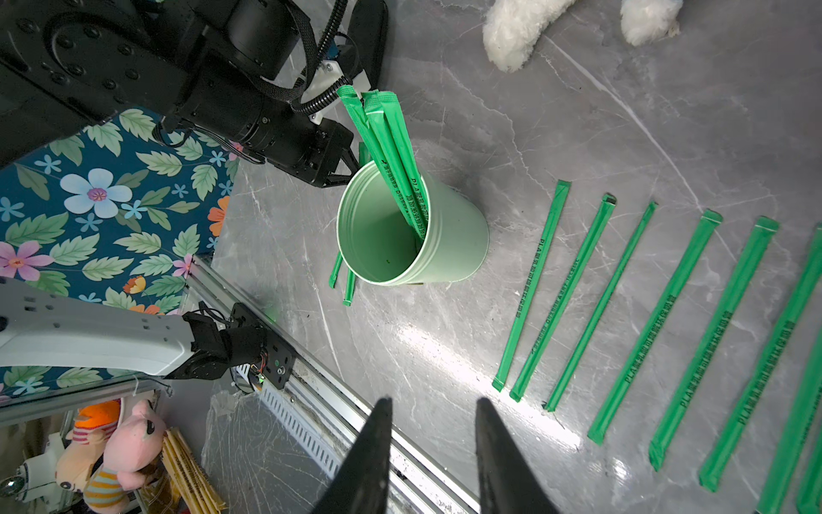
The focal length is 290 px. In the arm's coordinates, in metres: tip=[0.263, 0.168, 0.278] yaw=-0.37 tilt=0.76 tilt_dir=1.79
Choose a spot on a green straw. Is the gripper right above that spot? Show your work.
Green straw: pixel (709, 220)
Going straight down, the gripper lands at: (535, 330)
Offset right in the picture ≈ 0.157 m
Offset up in the picture ≈ 0.103 m
Picture right, in the arm's axes = (cos(yaw), sin(yaw)) = (cos(-0.37), sin(-0.37)) = (0.932, -0.362)
Picture up, in the arm's axes = (-sin(yaw), cos(yaw)) = (0.362, 0.932)
Move = offset right · picture right + offset up · picture up = 0.157 · (0.932, -0.362) + 0.103 · (0.362, 0.932) = (0.184, 0.039) m
Target = tip + move = (0.263, 0.168) + (0.184, 0.039) = (0.447, 0.207) m
Length of the move = √(0.184² + 0.039²) = 0.188 m
Lined up (within 0.02 m)? 0.188 ≥ 0.02, so no
